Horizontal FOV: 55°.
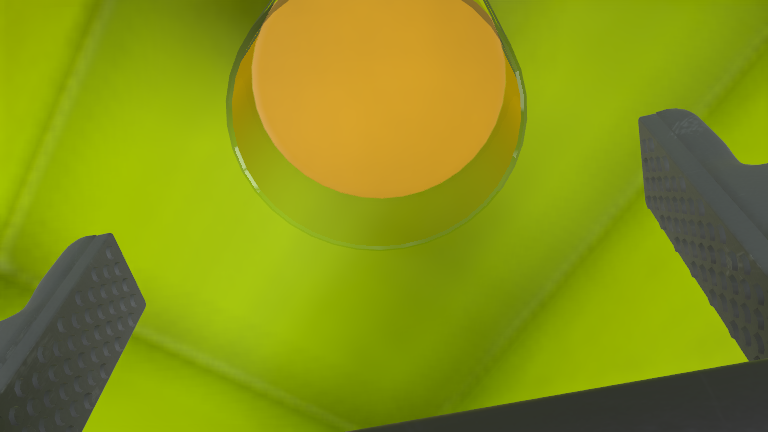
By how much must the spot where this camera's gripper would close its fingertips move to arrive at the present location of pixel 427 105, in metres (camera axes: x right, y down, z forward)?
(0.017, -0.039, 0.100)

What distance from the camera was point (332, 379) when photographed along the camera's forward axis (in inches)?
17.16

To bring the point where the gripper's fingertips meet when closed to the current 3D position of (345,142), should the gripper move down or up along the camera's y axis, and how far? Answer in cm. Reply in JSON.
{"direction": "up", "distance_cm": 2.6}

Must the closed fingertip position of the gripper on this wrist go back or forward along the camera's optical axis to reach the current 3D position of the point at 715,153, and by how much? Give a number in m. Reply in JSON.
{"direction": "back", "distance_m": 0.032}

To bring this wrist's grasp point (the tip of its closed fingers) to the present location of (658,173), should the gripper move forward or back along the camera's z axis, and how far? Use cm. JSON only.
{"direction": "back", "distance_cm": 1.9}

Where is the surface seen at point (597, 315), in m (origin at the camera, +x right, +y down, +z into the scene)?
(0.102, 0.047, 0.351)

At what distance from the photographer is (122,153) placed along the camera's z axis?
1.209 ft

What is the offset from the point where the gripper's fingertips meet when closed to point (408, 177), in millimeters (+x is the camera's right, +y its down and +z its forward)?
(11, -14, 113)

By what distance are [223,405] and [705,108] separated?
0.296 meters

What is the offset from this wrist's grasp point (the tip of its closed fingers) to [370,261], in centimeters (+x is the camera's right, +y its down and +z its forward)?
(-0.5, 2.4, 24.1)

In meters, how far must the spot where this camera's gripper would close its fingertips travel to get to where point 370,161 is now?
0.112

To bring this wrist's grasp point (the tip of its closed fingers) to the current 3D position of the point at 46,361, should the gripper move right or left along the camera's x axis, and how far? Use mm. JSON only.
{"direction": "left", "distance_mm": 56}

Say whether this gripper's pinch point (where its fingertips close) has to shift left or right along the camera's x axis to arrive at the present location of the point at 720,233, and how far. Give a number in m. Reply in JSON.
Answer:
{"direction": "right", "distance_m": 0.051}

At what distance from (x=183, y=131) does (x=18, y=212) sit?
0.335 feet

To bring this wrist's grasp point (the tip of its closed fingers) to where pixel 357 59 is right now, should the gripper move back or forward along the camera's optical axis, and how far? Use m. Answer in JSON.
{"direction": "forward", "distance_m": 0.092}

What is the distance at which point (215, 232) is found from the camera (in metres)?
0.389

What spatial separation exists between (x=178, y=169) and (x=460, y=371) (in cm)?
19.7

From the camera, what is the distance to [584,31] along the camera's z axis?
1.104 feet

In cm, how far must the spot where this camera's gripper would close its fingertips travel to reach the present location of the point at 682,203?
6.1

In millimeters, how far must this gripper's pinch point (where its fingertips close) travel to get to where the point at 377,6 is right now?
108
